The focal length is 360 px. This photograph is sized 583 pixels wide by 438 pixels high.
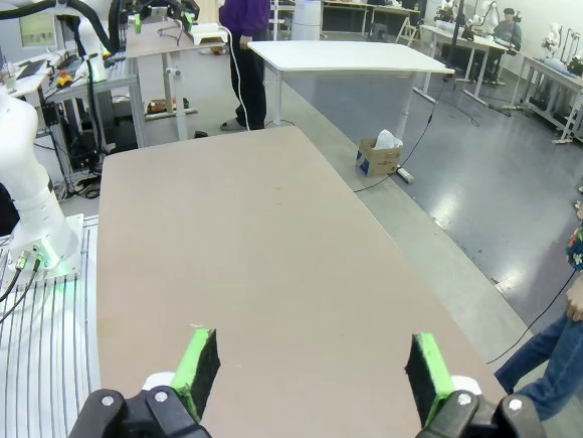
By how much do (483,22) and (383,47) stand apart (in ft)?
11.53

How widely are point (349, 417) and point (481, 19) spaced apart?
18.773 ft

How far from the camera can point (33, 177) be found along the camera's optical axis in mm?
671

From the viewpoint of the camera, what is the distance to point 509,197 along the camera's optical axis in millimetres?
2522

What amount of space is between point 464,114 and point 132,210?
160.34 inches

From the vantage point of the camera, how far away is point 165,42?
1.99 metres

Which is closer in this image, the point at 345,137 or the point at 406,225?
the point at 406,225

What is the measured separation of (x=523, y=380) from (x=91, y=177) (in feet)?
9.65

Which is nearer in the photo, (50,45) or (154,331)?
(154,331)

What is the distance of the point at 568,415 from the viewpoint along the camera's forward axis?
1179 mm

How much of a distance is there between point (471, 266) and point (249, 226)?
169.6cm

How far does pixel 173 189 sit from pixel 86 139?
2.03 meters

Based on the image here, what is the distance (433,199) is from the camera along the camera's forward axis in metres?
2.42

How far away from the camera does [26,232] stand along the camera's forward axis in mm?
730

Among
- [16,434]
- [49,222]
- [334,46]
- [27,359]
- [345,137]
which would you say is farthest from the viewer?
[345,137]

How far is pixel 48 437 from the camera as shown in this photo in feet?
1.56

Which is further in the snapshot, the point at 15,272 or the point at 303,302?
the point at 15,272

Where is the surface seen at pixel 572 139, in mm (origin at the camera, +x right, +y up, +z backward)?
(3783, 1094, -3705)

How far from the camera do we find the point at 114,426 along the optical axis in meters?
0.07

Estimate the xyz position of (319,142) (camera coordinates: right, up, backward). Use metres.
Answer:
(0.232, 0.642, -2.955)

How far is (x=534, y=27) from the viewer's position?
13.153ft

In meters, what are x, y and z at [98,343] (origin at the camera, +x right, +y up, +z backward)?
(-0.320, -0.204, -0.508)

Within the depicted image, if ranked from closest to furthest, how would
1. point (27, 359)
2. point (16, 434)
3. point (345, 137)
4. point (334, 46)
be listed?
point (16, 434), point (27, 359), point (334, 46), point (345, 137)
